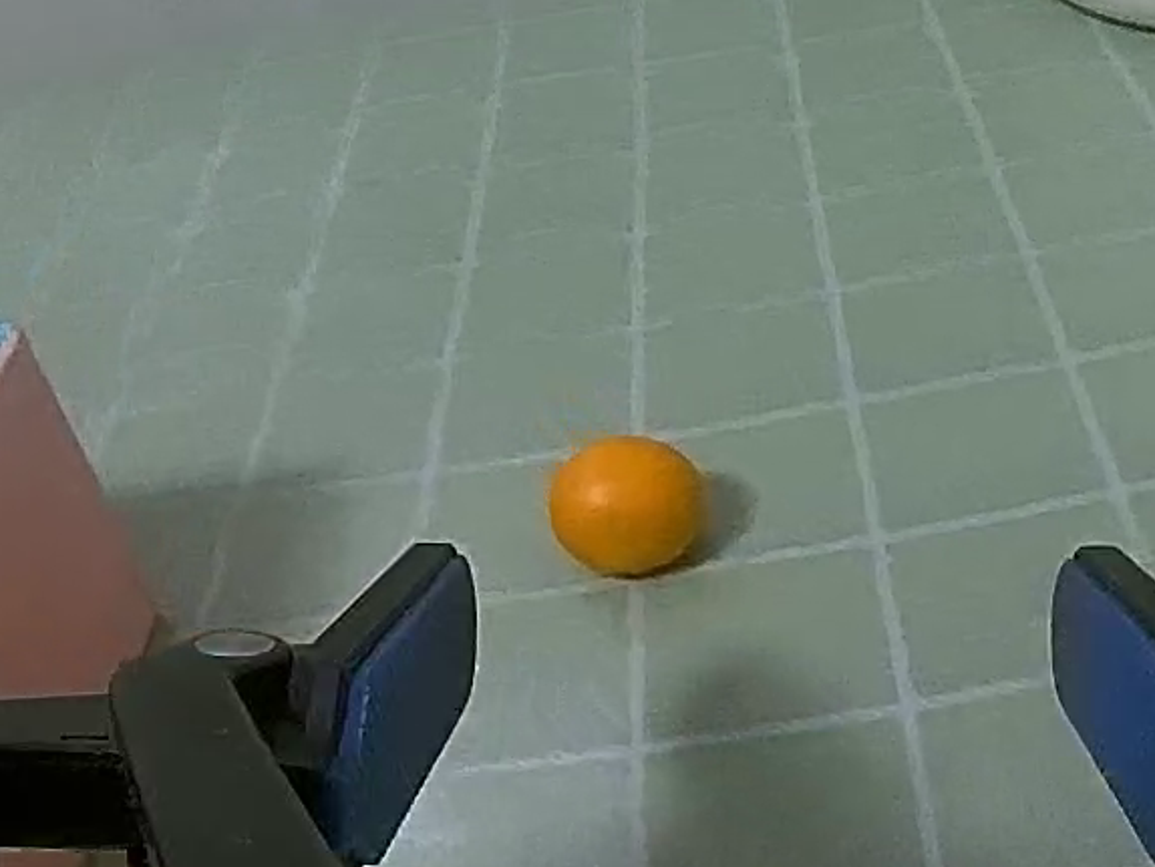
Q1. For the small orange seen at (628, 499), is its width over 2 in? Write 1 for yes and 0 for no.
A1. 0

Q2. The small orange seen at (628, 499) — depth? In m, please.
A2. 0.217 m

